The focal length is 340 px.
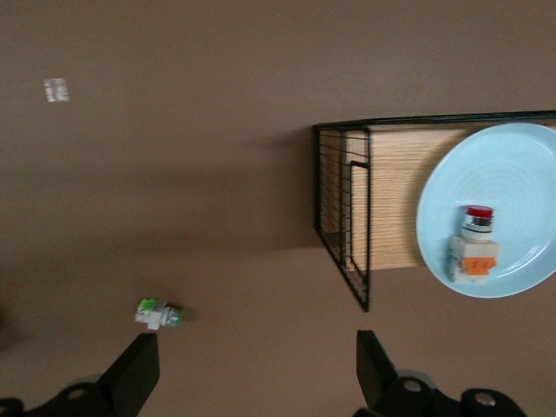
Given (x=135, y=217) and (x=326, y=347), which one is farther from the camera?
(x=326, y=347)

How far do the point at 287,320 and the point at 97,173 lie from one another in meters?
0.368

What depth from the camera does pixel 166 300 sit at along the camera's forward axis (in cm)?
53.4

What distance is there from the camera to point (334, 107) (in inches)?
18.86

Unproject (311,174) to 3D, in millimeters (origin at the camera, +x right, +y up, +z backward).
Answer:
(46, 56, -501)

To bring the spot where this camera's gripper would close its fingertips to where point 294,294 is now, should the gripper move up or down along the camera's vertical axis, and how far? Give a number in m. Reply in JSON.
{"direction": "down", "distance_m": 0.071}

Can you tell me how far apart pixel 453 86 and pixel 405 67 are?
0.079 meters

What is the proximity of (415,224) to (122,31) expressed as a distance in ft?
1.428

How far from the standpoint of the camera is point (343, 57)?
46.4 centimetres

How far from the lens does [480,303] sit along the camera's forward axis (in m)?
0.572

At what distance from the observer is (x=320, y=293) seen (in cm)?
54.7

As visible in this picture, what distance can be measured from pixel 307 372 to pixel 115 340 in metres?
0.327

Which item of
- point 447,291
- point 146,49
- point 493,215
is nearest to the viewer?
point 493,215

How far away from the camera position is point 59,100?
0.453 m

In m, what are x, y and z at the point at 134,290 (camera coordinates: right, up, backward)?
(-0.230, -0.123, -0.526)

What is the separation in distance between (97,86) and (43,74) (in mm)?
70

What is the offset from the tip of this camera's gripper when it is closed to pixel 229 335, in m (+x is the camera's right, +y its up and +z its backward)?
(-0.074, -0.142, -0.391)

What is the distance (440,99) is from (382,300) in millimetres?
325

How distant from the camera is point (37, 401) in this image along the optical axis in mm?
563

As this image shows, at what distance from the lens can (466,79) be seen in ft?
1.584

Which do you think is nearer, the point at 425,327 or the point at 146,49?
the point at 146,49

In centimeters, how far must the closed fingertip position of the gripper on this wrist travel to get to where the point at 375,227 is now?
22.0

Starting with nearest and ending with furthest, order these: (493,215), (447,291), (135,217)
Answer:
1. (493,215)
2. (135,217)
3. (447,291)

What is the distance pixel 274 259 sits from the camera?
52.8 centimetres

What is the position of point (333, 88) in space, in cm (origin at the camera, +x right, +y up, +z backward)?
(7.4, 17.5, -47.3)

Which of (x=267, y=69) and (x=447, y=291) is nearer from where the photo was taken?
(x=267, y=69)

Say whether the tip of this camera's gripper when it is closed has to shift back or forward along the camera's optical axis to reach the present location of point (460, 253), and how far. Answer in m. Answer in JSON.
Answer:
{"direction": "forward", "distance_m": 0.174}
